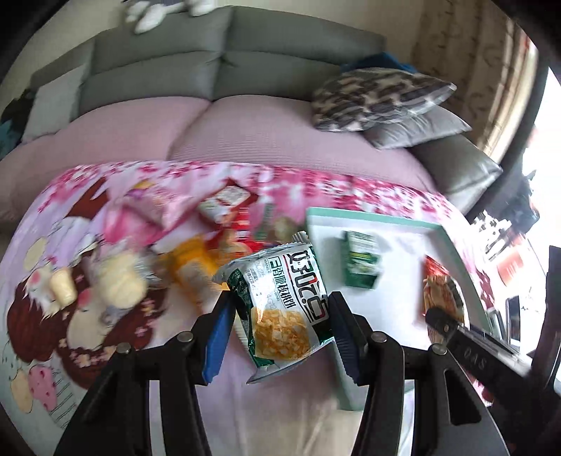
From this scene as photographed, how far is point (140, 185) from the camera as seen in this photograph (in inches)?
9.95

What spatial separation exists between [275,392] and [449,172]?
711 millimetres

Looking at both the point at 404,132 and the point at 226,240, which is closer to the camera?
the point at 226,240

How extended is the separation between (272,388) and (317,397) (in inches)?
1.74

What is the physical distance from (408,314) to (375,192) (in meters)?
0.255

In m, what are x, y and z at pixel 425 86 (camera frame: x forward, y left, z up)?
(0.351, -0.378, 0.402)

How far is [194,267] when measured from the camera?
183 millimetres

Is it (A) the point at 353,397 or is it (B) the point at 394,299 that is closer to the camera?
(A) the point at 353,397

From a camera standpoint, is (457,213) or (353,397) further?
(457,213)

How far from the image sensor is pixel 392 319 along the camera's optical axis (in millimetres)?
220

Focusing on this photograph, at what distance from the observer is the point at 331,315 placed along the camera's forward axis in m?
0.105

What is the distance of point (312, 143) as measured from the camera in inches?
18.22

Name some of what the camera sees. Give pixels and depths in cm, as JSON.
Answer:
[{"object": "teal-rimmed white tray", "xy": [368, 218], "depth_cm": 29.2}, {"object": "grey sofa", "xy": [223, 63], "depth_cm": 66.8}, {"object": "green-and-white snack bag", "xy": [284, 308], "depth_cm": 10.7}, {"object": "orange bag", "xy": [196, 266], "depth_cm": 18.4}, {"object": "pink pack", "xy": [146, 210], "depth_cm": 24.7}]

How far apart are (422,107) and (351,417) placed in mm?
676

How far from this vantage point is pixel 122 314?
17.2cm

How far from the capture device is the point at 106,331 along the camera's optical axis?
6.31 inches

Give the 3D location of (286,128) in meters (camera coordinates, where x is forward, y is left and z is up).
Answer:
(0.488, -0.017, 0.283)

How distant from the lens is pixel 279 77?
2.308 feet
